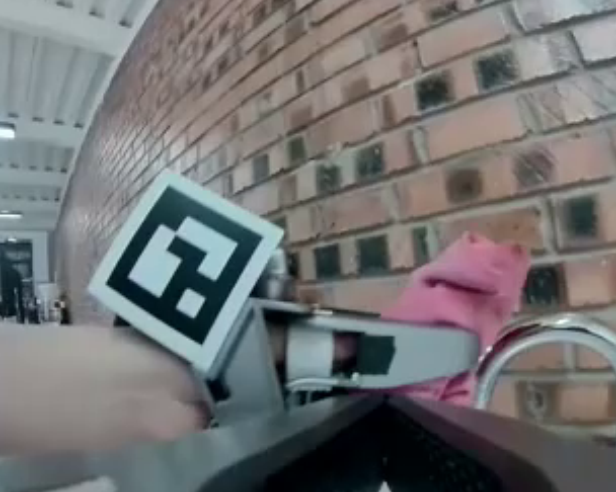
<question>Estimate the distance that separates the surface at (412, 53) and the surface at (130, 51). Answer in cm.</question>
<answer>187.3</answer>
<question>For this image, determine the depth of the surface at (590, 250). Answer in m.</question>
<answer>0.206</answer>
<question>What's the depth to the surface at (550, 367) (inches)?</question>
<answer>9.0</answer>
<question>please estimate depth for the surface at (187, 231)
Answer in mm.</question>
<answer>128</answer>
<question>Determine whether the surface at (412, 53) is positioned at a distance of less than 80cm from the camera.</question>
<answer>yes</answer>
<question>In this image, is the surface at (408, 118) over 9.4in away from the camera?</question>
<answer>yes</answer>
